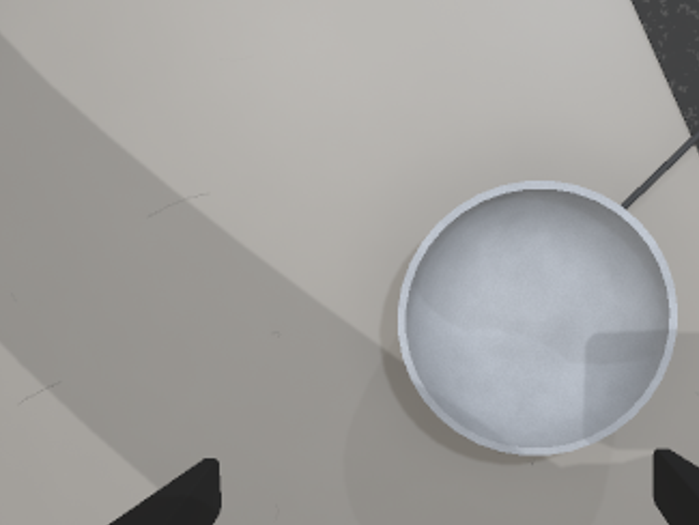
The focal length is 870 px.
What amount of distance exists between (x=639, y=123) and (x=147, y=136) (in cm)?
20.2

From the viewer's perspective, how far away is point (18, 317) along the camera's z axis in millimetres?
384

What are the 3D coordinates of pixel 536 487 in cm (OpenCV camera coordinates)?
(8.1, 9.8, 37.1)

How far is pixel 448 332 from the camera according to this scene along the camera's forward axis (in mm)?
360

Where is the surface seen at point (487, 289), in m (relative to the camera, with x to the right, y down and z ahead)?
(0.057, 0.011, 0.360)

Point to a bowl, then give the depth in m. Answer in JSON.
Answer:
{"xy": [536, 317], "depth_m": 0.359}

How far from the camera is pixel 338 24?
0.36 meters

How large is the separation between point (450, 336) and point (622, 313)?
0.233 ft

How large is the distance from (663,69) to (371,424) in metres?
0.19

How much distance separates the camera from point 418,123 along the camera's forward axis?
360 mm

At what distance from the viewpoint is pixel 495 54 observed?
354 mm

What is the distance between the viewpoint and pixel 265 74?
14.31 inches

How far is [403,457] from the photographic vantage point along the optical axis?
375 mm

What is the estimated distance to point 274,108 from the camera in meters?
0.36

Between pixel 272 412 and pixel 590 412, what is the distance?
0.443ft
